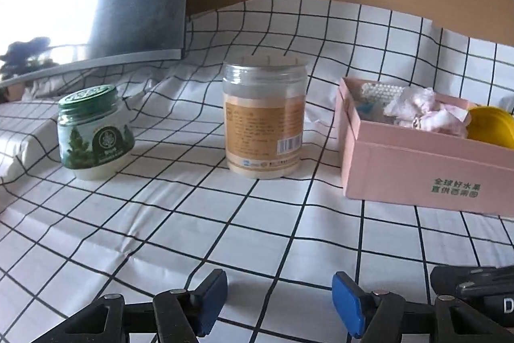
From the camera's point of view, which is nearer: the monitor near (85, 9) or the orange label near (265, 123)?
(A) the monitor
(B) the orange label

B

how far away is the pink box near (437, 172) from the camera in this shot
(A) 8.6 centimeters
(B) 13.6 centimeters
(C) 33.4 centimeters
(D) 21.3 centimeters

D

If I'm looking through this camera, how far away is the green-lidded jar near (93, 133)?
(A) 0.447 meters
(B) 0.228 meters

B

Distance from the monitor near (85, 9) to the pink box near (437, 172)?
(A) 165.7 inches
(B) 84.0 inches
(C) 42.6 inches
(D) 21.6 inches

D

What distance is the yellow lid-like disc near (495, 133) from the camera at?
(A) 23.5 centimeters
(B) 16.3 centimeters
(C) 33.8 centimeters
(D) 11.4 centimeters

A

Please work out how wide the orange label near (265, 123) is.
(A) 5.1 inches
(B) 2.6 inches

B

